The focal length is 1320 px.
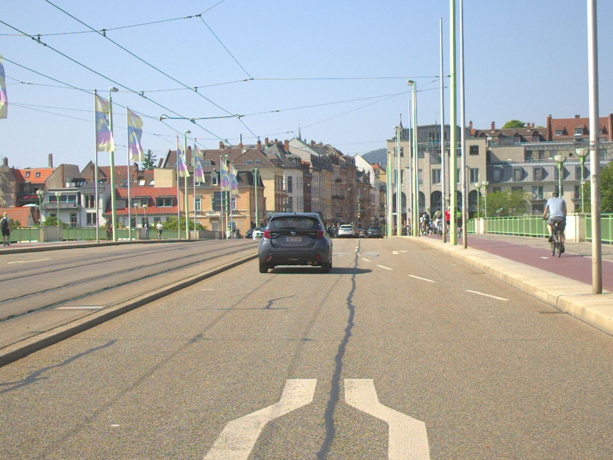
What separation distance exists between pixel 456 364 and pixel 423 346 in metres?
1.74

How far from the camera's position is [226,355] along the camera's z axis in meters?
13.8

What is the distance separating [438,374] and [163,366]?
2666 millimetres

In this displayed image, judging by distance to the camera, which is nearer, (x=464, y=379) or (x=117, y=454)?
(x=117, y=454)

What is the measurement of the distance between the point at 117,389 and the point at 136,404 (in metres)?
0.79

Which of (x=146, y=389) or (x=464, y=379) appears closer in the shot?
(x=146, y=389)

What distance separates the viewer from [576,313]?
19420 millimetres

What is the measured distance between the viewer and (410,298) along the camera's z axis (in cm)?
2277

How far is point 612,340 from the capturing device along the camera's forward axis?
50.6 feet

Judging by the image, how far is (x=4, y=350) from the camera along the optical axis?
44.3ft

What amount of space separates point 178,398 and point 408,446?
108 inches

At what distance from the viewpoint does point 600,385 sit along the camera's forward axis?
11.5 metres

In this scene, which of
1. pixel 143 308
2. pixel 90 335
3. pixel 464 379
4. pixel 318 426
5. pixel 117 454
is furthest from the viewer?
pixel 143 308

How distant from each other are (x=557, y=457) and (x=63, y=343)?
8.06 meters

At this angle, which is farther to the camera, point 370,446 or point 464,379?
point 464,379

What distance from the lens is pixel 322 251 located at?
102ft

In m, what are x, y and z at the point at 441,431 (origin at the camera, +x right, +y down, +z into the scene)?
(0.95, 1.40, 9.21)

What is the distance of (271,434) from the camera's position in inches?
359

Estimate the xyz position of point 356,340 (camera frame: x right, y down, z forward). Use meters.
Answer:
(0.61, 1.34, 16.07)

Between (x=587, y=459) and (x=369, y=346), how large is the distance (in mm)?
6717

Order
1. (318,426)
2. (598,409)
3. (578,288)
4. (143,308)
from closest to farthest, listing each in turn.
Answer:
(318,426) → (598,409) → (143,308) → (578,288)

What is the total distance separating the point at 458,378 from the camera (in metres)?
12.0

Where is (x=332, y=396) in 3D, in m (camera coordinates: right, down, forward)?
(0.22, 1.37, 10.88)
